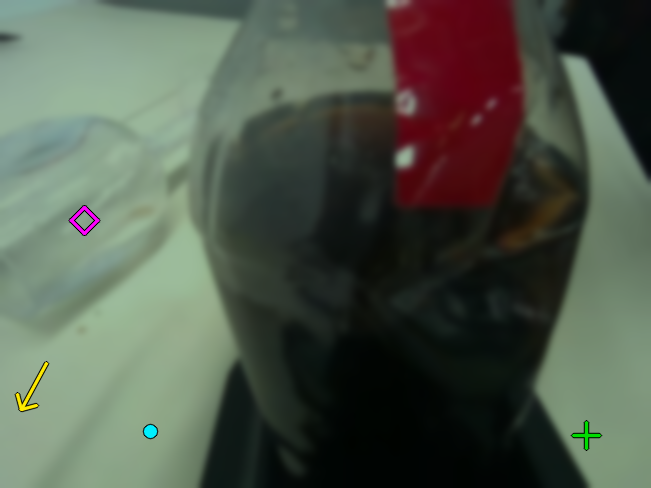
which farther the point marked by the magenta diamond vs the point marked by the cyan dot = The point marked by the magenta diamond
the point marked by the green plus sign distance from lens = 14.3 cm
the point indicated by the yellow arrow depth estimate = 14.3 cm
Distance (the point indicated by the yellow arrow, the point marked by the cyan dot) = 4.9 cm
